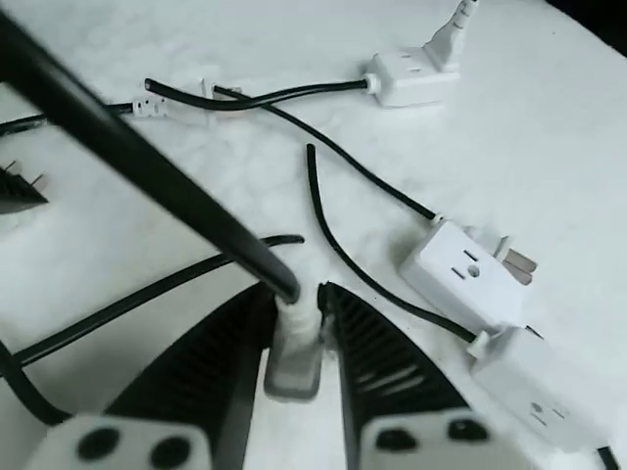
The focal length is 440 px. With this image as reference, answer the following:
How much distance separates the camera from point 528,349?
0.162 meters

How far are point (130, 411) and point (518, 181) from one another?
217 mm

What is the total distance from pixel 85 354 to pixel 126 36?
15.3cm

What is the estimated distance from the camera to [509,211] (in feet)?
0.738

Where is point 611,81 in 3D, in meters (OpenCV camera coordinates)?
(0.196, -0.104, 0.300)

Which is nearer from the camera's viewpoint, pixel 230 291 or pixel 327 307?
pixel 327 307

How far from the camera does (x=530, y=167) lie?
0.797 feet

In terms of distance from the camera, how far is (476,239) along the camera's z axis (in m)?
0.206

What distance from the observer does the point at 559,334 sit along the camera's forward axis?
19.9 cm

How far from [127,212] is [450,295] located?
133 millimetres

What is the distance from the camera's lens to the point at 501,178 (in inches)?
9.20

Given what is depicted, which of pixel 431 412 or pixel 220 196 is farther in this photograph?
pixel 220 196

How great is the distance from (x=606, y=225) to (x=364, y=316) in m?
0.186

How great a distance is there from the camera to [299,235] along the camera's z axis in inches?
7.38

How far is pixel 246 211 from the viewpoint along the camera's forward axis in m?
0.188

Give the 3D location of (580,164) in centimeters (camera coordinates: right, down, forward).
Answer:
(14.7, -4.0, 25.4)

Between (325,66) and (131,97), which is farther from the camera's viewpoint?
(325,66)

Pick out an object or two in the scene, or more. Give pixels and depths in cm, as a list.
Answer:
- socket block (460,266): 17.8 cm
- plug (292,352): 11.9 cm
